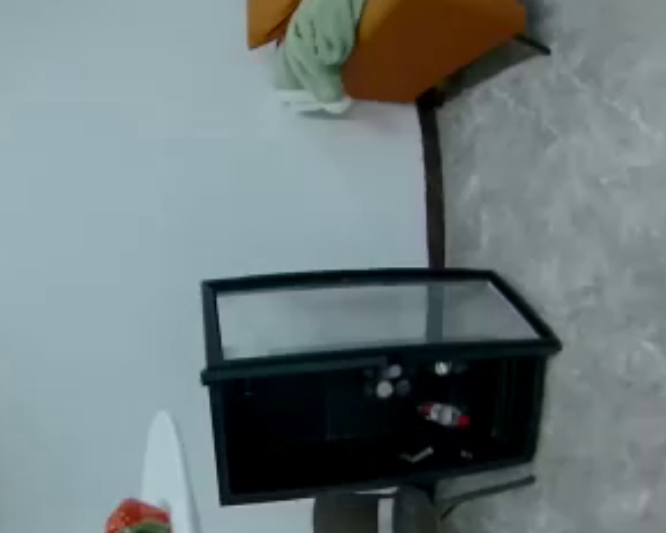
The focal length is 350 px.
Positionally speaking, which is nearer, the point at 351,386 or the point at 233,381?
the point at 233,381

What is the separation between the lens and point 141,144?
1.200 metres

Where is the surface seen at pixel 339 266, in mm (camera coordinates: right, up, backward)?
(27, 0, -1454)

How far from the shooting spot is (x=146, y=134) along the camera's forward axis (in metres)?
1.207

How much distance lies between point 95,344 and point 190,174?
0.741 m

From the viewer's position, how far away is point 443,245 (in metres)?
1.632

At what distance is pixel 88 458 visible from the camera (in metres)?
1.028

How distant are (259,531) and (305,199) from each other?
4.841 ft

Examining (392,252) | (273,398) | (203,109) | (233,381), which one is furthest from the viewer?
(392,252)

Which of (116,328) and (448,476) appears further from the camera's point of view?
(116,328)

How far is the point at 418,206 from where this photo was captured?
1587 millimetres

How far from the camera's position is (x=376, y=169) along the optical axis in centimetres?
152.4

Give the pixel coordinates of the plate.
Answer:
(169, 490)

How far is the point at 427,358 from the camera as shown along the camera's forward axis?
0.884m

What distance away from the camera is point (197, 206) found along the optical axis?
1.261 m

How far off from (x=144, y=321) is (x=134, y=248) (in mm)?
281

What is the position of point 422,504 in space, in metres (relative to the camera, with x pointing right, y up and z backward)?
(0.341, -0.708, -0.984)

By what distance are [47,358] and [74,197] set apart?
2.110 feet
